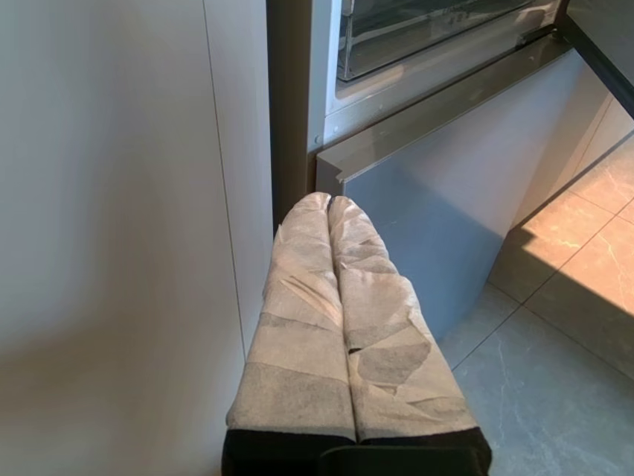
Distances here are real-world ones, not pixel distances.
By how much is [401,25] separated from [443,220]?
31.3cm

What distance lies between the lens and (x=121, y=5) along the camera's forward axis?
0.34 meters

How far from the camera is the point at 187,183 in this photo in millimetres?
482

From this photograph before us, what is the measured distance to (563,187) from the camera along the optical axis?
1.70 meters

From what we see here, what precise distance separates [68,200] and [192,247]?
16.7 centimetres

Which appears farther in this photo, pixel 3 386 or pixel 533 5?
pixel 533 5

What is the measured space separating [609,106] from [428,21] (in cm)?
109.5

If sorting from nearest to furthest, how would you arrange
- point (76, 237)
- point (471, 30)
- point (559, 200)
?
point (76, 237)
point (471, 30)
point (559, 200)

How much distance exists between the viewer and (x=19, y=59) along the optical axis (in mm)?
310

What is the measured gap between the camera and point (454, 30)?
27.74 inches

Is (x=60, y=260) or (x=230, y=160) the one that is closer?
(x=60, y=260)

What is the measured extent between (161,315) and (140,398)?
0.14 meters

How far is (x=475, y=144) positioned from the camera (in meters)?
0.73

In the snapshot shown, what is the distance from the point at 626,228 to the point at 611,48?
108.3cm

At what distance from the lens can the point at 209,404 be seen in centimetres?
77.7

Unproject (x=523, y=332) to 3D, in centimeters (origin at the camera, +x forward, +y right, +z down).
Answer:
(136.5, 56.0, 25.7)

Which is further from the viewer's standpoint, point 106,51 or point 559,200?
point 559,200

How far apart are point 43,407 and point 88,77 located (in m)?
0.37

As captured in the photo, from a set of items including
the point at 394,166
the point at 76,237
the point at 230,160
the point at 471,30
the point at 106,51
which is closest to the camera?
the point at 106,51

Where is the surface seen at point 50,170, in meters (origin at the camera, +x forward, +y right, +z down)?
(0.368, -0.211, -0.054)

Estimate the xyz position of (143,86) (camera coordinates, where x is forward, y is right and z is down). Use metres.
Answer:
(0.387, -0.142, -0.124)

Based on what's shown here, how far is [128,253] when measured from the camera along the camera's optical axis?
476 millimetres

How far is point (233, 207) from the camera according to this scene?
1.823 feet
